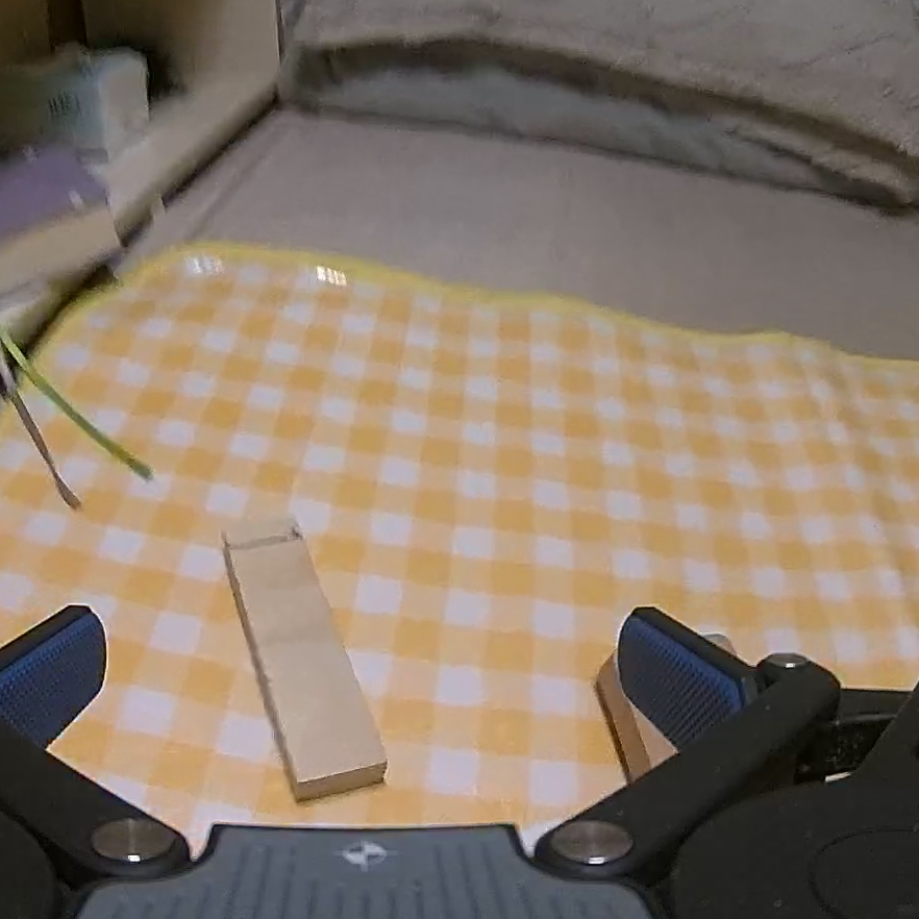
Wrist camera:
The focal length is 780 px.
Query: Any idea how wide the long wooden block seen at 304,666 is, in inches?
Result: About 1.4 in across.
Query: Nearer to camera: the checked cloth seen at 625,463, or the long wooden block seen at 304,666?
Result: The closer one is the long wooden block.
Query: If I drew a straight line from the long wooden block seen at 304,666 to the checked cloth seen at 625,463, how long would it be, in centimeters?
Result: 22.3 cm or so.
